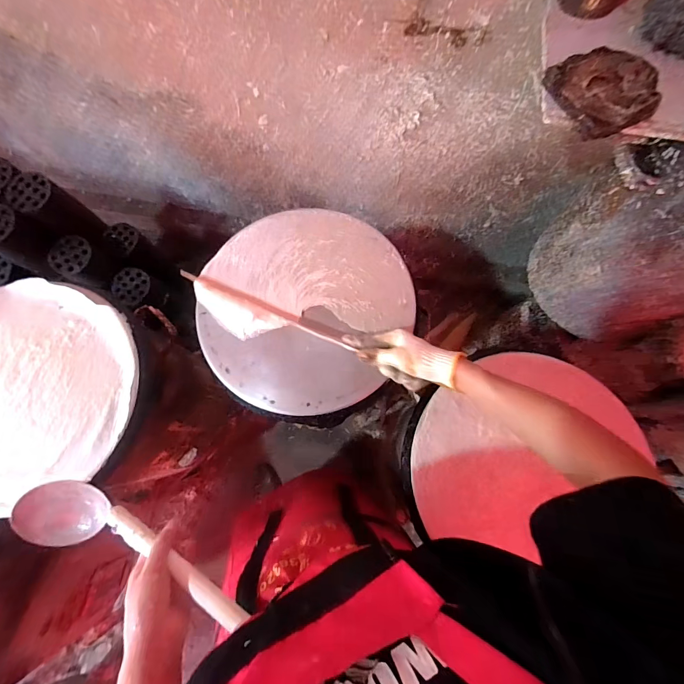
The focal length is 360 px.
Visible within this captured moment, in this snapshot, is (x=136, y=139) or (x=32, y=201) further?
(x=136, y=139)

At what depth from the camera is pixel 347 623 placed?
26.8cm

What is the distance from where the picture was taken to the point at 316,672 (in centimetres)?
22.8

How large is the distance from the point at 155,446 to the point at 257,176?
0.89 m

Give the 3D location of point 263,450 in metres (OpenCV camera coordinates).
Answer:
(-0.309, 0.423, 1.386)

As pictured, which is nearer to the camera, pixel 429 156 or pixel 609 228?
pixel 609 228

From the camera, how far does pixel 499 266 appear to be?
4.521 ft

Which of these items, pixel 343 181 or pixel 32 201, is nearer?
pixel 32 201

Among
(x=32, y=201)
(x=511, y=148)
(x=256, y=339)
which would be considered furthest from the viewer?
(x=511, y=148)

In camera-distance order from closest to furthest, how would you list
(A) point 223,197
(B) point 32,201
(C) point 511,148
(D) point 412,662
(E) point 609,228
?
(D) point 412,662, (E) point 609,228, (B) point 32,201, (C) point 511,148, (A) point 223,197

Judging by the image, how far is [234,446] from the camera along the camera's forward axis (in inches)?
54.21

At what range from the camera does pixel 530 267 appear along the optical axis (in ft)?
3.12

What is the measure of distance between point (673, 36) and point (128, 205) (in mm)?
1627

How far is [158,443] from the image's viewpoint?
72.6 cm

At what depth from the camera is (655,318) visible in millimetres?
742

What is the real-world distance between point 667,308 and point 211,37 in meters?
1.09

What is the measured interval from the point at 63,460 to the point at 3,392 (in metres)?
0.15

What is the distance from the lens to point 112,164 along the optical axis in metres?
1.25

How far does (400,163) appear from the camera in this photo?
999mm

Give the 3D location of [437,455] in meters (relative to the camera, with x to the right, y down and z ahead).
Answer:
(0.149, 0.177, 0.560)

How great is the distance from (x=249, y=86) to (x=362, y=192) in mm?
431

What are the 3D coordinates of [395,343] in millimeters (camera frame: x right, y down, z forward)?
(77, 2, 518)

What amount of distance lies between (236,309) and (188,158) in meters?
0.83
